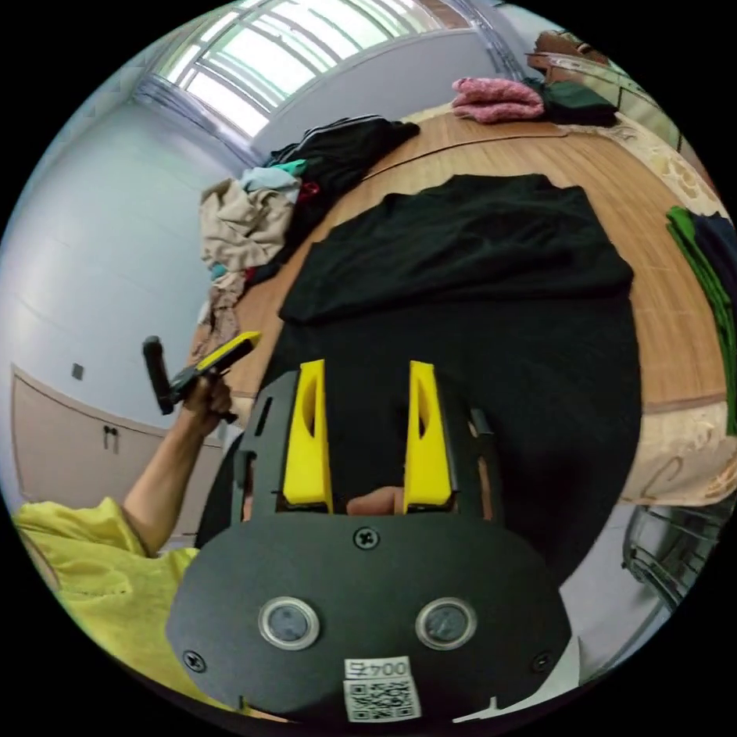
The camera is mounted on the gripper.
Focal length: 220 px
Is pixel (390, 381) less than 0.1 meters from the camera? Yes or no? no
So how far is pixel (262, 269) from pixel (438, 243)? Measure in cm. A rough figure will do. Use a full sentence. The straight-line distance between pixel (262, 269) and pixel (438, 243) is 71 centimeters.
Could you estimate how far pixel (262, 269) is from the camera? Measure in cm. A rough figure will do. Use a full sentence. The camera is separated from pixel (262, 269) by 74 centimeters.
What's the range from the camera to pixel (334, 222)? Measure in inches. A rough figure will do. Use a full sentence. Along the camera's viewing axis, pixel (334, 222) is 24 inches out.
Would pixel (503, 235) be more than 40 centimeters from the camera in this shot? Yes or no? no
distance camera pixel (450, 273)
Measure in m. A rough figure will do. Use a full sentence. In this image, the depth of pixel (450, 273) is roughly 0.28 meters.
